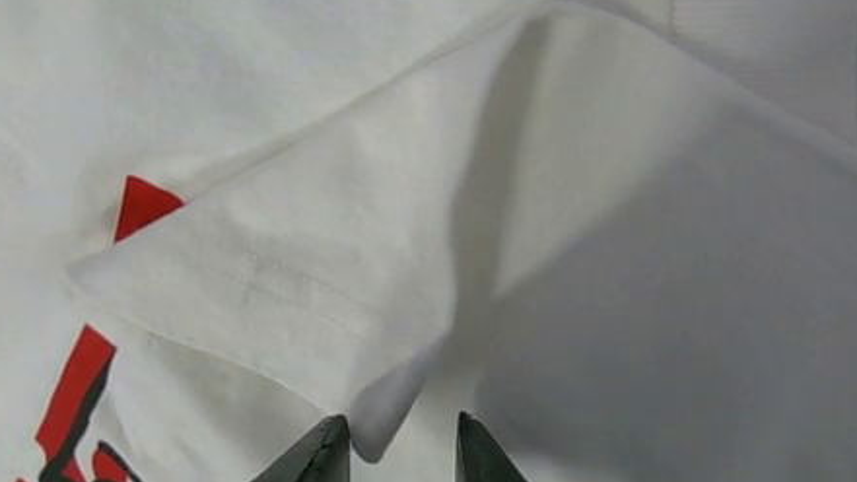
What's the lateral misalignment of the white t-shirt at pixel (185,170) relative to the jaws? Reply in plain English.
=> The horizontal offset in the image from the tool tip to the white t-shirt at pixel (185,170) is 4.8 centimetres to the left.
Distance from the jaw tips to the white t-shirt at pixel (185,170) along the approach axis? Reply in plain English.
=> Moving straight along its axis, the tool tip reaches the level of the white t-shirt at pixel (185,170) after 5.3 centimetres.
